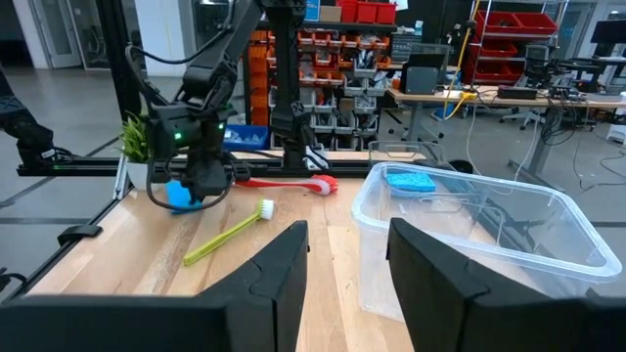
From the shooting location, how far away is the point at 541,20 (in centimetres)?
429.9

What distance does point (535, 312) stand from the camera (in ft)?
0.14

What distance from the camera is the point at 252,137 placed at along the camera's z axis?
2557 millimetres

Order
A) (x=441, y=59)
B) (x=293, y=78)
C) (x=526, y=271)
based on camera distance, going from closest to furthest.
(x=526, y=271) < (x=293, y=78) < (x=441, y=59)

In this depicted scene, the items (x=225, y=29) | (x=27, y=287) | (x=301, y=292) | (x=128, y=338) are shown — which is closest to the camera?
(x=128, y=338)

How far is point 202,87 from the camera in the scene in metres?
0.49

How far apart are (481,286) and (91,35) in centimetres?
683.6

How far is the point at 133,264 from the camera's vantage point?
18.79 inches

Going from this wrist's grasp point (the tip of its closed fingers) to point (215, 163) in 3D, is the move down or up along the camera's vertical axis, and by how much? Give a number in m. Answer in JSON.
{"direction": "up", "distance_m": 0.043}

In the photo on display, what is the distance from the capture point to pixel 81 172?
2.457 ft

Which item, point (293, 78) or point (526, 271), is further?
point (293, 78)

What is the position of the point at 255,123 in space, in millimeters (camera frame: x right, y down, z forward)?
(-523, -480, 2808)

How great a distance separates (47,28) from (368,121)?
219.54 inches

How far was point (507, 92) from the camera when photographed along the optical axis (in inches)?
93.29

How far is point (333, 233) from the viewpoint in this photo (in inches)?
22.46

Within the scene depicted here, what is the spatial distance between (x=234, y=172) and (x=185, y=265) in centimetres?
18.9

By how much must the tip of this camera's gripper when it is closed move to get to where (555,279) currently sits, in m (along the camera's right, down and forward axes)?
(0.212, 0.075, 0.181)

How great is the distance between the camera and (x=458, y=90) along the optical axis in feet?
7.87

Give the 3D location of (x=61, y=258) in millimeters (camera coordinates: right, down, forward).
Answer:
(-390, 124, 481)

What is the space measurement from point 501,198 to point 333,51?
2.02 m

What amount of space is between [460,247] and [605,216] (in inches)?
111.98

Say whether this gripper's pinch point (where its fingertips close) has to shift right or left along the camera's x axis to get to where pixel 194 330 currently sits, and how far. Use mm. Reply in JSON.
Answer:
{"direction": "left", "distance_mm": 24}

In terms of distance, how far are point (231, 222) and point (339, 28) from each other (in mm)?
1914

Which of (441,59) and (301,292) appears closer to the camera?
(301,292)

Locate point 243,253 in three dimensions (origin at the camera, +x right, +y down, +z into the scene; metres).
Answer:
(-0.116, 0.123, 0.511)

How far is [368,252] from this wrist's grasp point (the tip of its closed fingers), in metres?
0.27

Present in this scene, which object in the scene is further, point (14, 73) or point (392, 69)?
point (14, 73)
